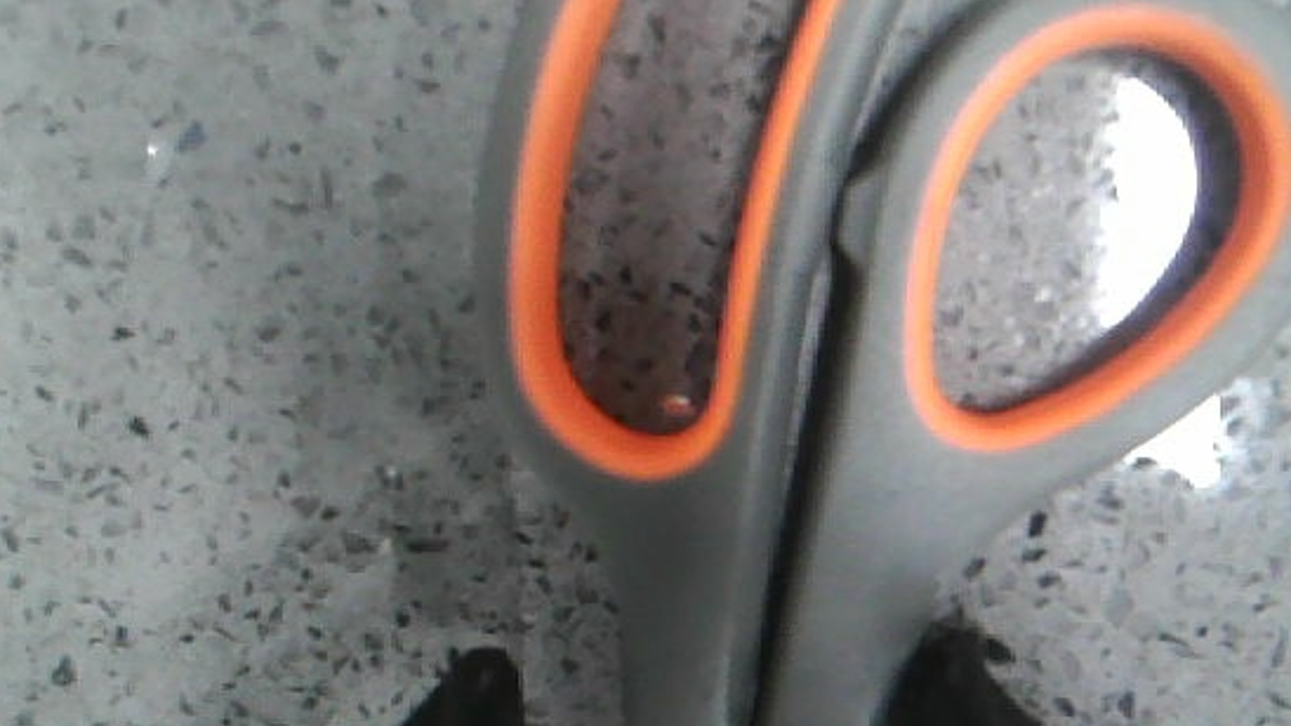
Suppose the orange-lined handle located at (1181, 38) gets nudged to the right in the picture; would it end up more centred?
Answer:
no
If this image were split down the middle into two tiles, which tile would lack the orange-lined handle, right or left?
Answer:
left
